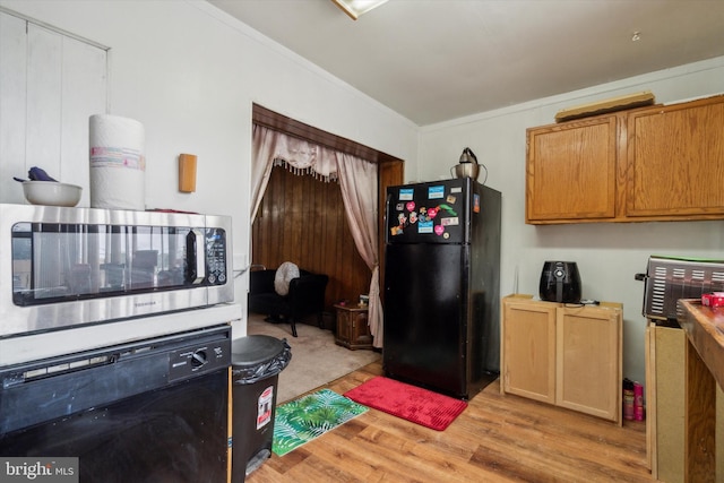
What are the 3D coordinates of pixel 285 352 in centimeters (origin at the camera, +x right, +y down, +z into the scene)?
(-40, 59, 176)

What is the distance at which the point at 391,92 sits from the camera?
2838mm

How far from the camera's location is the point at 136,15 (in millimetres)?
1572

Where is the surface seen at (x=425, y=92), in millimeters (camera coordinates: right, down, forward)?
(543, -1270, 2822)

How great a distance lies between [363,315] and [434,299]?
1305 millimetres

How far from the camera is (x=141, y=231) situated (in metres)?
1.03

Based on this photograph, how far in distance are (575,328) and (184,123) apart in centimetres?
283

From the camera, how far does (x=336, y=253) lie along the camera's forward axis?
473 centimetres

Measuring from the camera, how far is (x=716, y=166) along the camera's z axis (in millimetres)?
2004

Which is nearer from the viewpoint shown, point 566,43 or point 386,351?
point 566,43

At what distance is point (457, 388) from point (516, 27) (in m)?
2.46

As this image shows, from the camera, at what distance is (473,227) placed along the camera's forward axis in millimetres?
2520

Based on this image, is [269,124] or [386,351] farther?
[386,351]

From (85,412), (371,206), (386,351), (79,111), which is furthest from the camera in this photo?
(371,206)

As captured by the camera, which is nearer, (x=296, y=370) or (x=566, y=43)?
(x=566, y=43)

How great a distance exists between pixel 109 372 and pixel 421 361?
2218 millimetres

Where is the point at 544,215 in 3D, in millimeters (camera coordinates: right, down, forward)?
(1421, -202, 2582)

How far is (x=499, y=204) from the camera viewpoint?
3.10m

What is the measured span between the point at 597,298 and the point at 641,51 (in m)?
1.79

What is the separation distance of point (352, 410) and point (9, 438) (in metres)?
1.88

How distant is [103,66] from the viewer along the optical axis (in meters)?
1.49

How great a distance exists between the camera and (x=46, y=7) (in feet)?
4.39

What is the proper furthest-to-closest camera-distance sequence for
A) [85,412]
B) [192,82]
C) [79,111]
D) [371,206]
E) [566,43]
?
[371,206], [566,43], [192,82], [79,111], [85,412]
